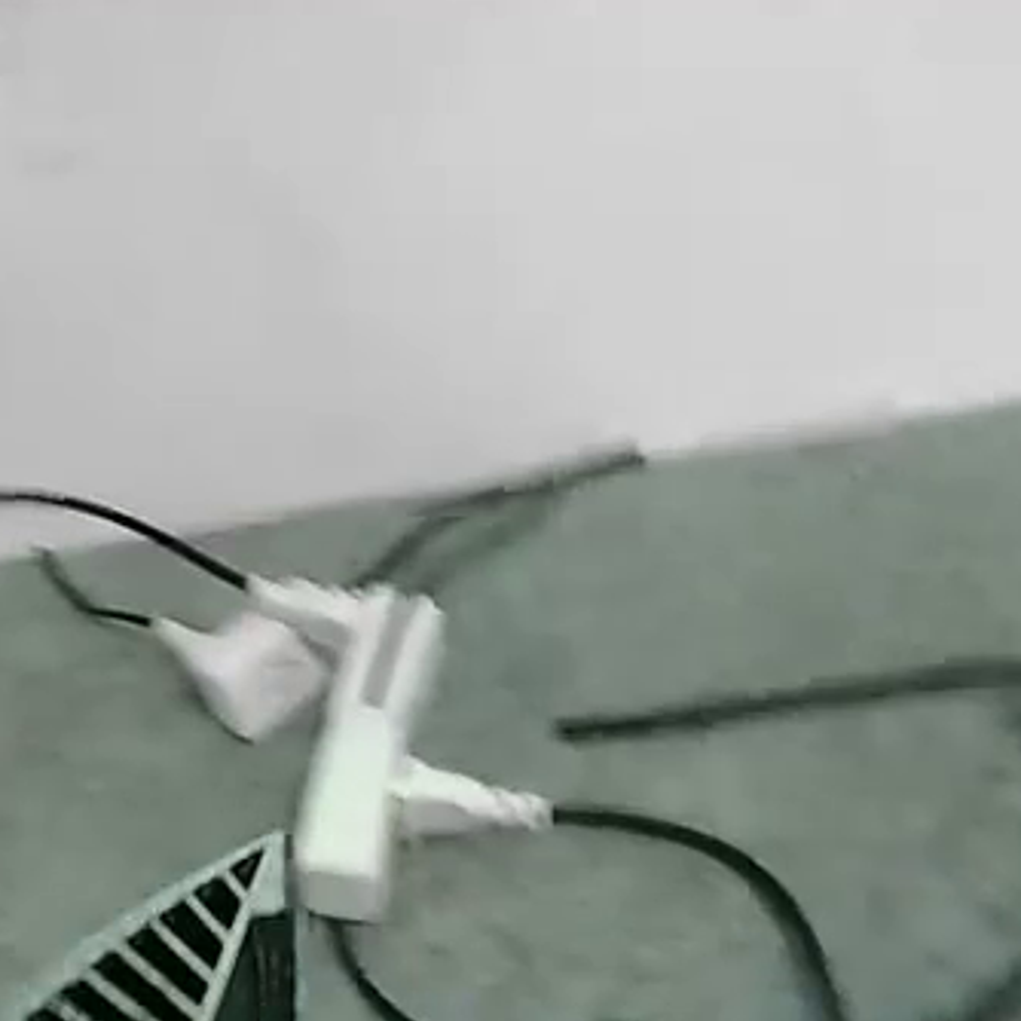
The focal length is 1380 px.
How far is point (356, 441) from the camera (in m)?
0.51
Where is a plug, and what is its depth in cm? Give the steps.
Pixel: (252, 670)
Edge pixels: (197, 688), (281, 627)
Span in pixels = √((281 − 197)² + (688 − 627)²) = 104 px
Actual span ≈ 3.3 cm
Distance = focal length × actual span ÷ span in pixels = 1380 × 3.3 ÷ 104 = 43.8 cm
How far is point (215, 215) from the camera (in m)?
0.46
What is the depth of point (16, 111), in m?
0.44
